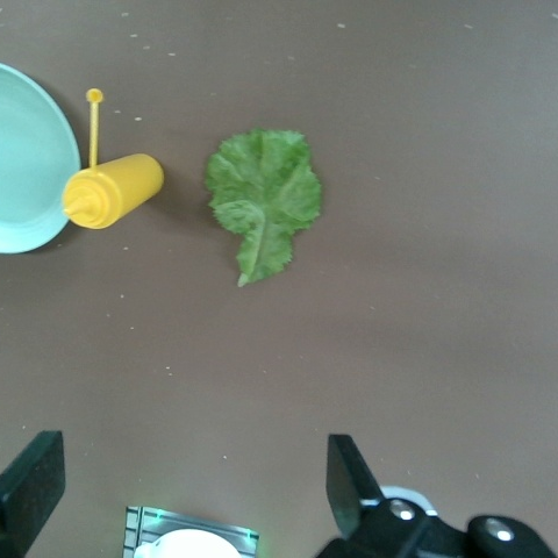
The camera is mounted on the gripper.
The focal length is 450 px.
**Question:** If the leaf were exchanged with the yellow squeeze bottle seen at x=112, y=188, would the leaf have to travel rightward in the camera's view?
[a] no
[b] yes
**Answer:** a

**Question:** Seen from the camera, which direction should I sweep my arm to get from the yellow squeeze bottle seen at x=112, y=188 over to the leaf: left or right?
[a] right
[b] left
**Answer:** a

